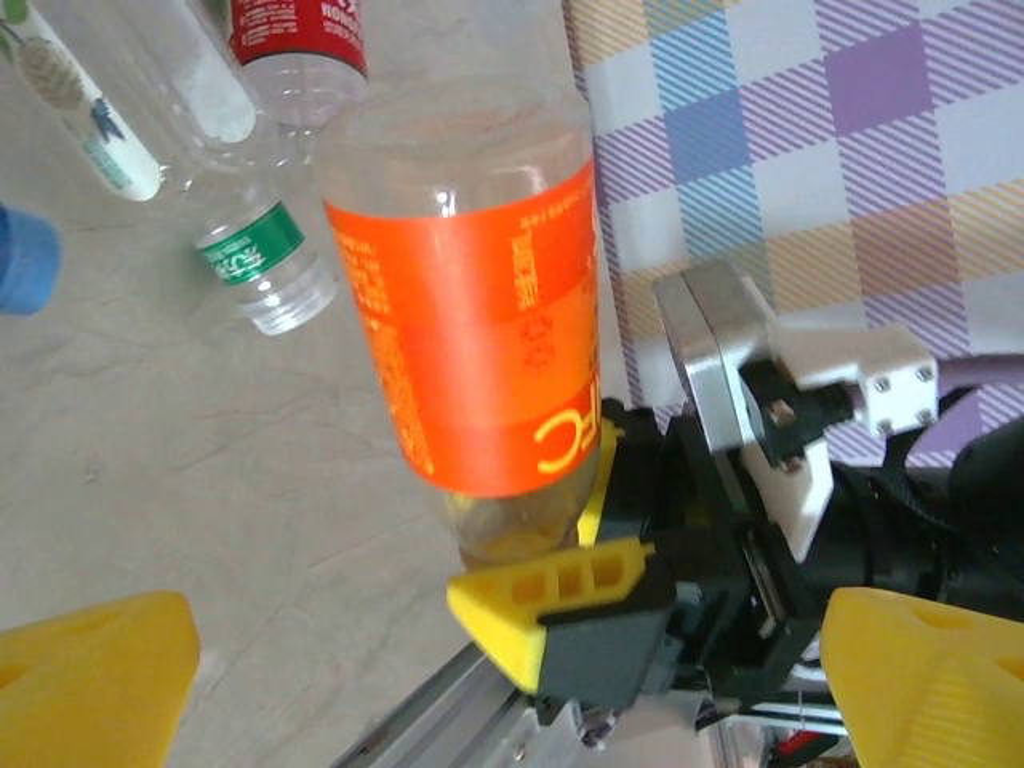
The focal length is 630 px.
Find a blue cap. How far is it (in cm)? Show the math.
Location: (29, 244)
Edges: (30, 215), (30, 314)
Apparent size = 314 - 215 = 99 px
True size ~ 3.0 cm
Depth = focal length * true size / apparent size = 630 * 3.0 / 99 = 19.1 cm
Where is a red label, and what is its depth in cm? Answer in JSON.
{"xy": [268, 28], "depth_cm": 26.9}
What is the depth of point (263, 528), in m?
0.285
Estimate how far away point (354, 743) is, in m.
0.313
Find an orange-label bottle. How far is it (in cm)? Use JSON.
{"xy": [477, 303], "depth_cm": 12.3}
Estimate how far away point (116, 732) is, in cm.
7.5
